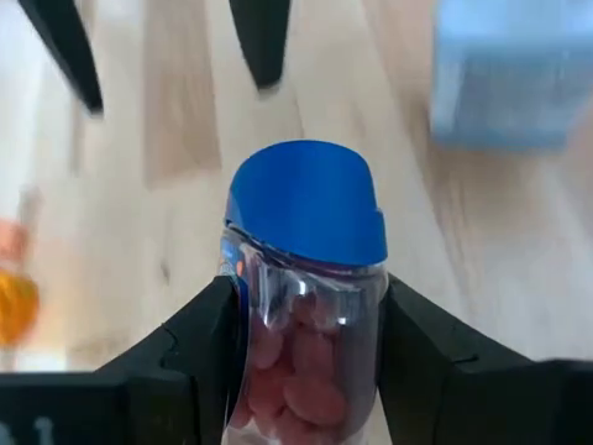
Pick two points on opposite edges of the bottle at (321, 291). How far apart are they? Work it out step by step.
Physical size ≈ 3.0 cm
Opposite edges: (248, 293), (386, 291)
Size in the image = sqrt((386 - 248)^2 + (293 - 291)^2) = 138 px
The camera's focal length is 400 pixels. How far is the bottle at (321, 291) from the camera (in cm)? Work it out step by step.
Distance from the camera = focal length * physical size / size in the image = 400 * 3.0 / 138 = 8.7 cm
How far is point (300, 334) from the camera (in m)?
0.082
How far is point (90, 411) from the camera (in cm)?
3.9
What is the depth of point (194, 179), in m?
0.205
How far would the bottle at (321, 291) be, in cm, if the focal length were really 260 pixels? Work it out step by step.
Distance from the camera = focal length * physical size / size in the image = 260 * 3.0 / 138 = 5.7 cm
